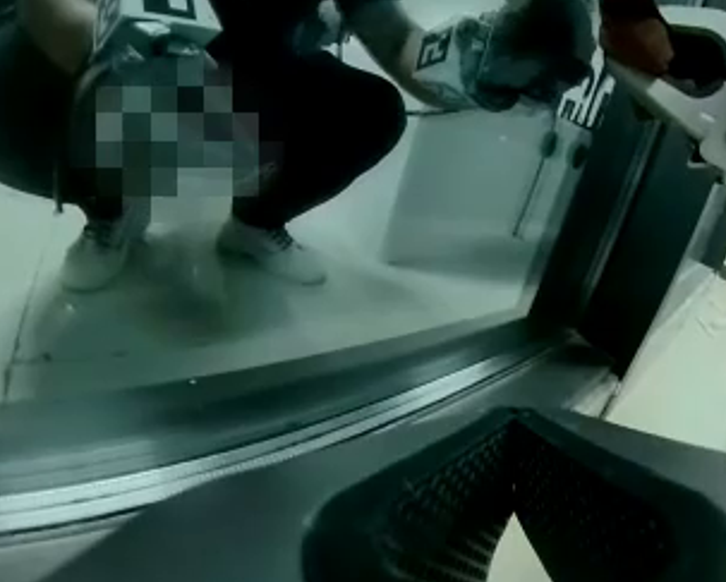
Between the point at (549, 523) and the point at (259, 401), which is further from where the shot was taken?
the point at (259, 401)

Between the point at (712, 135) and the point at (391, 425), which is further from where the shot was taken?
the point at (391, 425)

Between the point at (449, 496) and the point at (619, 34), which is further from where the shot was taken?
the point at (619, 34)

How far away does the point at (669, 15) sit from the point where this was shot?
5.7in

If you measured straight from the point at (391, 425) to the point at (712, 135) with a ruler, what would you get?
13.5in

